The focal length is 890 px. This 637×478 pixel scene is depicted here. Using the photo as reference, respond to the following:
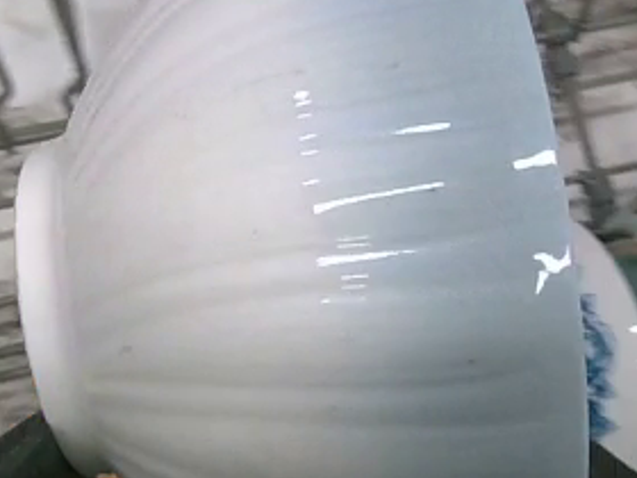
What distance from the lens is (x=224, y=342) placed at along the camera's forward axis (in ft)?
0.342

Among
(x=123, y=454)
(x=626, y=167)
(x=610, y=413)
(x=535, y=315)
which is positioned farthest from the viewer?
(x=626, y=167)

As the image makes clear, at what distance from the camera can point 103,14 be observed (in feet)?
1.395

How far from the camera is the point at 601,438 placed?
248 millimetres

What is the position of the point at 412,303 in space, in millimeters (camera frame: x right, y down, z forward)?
(10, 7, 97)

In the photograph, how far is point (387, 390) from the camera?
98 mm

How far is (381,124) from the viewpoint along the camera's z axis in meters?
0.101

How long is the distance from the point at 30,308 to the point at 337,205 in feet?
0.156

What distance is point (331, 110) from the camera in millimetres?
103

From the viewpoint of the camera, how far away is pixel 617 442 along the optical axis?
24.9cm

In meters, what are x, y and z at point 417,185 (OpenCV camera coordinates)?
(0.011, -0.006, 0.099)

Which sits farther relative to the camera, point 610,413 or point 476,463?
point 610,413

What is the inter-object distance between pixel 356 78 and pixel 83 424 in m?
0.060

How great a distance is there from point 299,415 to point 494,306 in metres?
0.026

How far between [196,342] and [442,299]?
0.030 metres

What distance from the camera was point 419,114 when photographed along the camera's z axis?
0.331 ft

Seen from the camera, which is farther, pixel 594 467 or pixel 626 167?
pixel 626 167

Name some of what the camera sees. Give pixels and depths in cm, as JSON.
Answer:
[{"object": "white bowl", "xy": [317, 251], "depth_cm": 10.1}]
